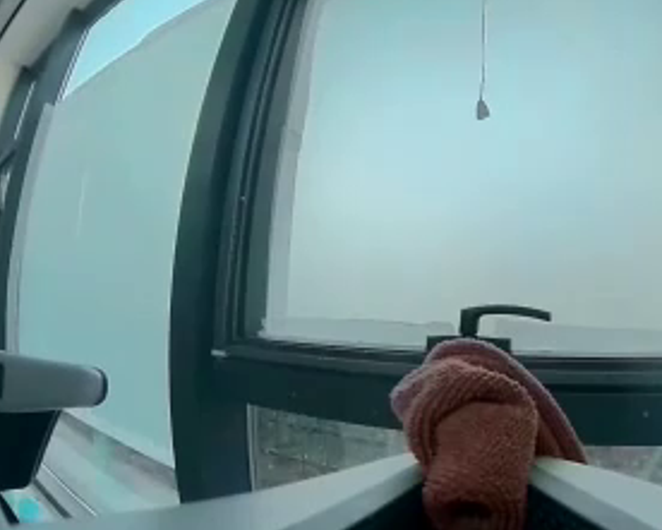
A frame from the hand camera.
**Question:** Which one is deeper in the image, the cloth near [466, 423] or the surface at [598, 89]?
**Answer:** surface at [598, 89]

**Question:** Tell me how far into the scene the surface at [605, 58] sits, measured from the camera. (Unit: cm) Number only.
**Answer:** 41.5

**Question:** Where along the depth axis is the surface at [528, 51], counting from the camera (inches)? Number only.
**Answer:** 19.2

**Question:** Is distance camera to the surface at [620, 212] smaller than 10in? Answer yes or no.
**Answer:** No

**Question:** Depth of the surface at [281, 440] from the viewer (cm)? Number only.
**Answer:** 67.6

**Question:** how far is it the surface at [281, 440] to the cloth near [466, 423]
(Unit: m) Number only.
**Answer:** 0.676

